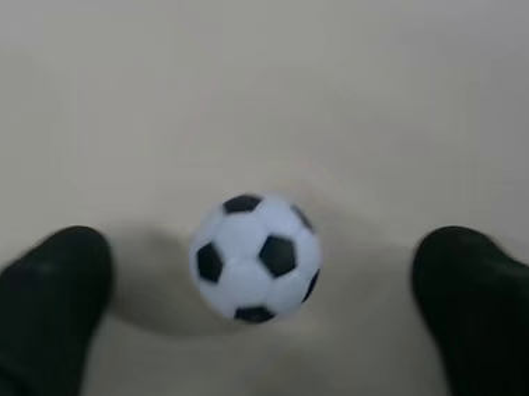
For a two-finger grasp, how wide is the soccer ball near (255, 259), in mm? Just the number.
21

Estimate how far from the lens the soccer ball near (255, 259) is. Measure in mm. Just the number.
87

